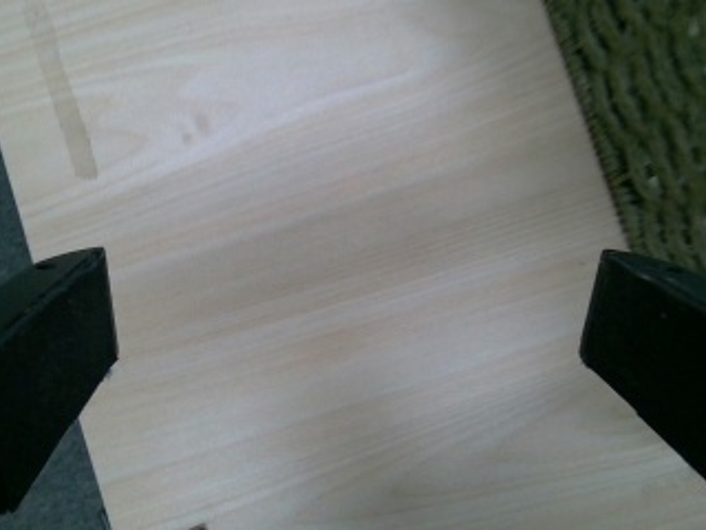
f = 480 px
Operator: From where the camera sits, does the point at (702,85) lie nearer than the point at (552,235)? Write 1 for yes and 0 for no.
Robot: 1
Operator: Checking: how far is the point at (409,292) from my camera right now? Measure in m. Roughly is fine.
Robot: 0.20 meters
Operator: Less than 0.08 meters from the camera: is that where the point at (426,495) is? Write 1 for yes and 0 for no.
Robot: 0
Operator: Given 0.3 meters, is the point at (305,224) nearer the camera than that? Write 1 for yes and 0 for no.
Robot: 1
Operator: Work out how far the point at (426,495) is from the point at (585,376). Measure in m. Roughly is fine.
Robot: 0.08 meters
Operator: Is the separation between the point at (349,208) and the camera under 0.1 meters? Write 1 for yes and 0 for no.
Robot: 0
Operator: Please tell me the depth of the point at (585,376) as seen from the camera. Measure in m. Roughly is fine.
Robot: 0.20 meters
